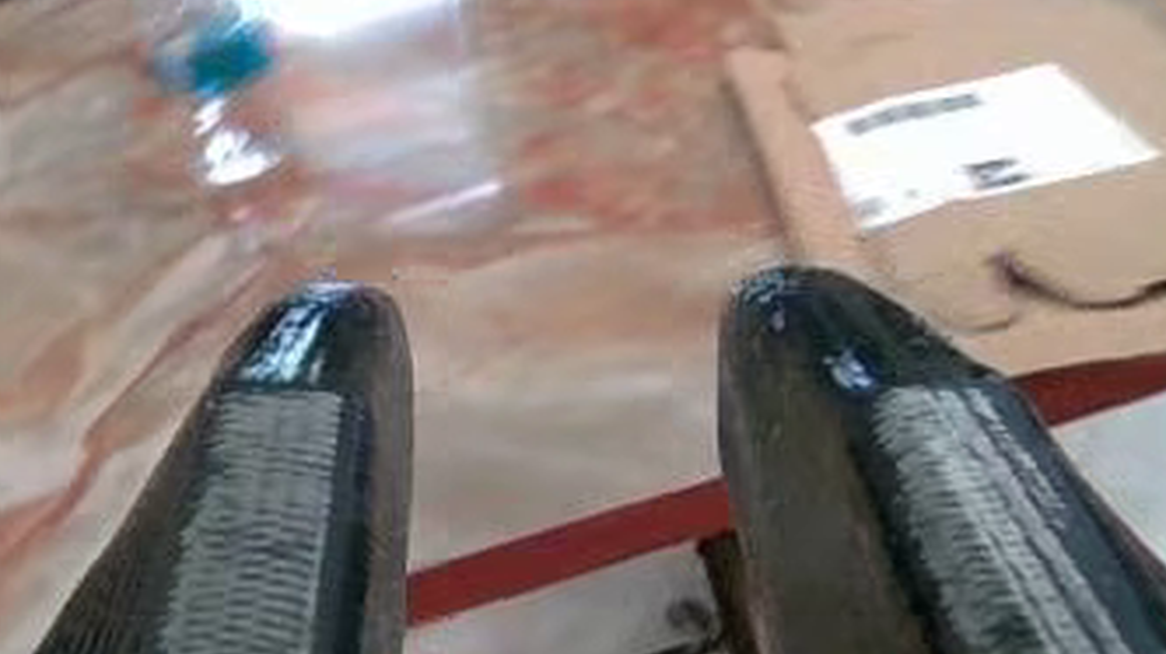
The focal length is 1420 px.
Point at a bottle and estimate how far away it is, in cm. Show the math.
Pixel: (204, 40)
Edge pixels: (141, 42), (248, 11)
Apparent span = √((248 − 141)² + (42 − 11)²) = 111 px
True span ≈ 4.6 cm
Distance = focal length × true span ÷ apparent span = 1420 × 4.6 ÷ 111 = 58.8 cm
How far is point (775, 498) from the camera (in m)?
0.085
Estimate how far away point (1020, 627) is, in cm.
5.9
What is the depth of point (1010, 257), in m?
0.419
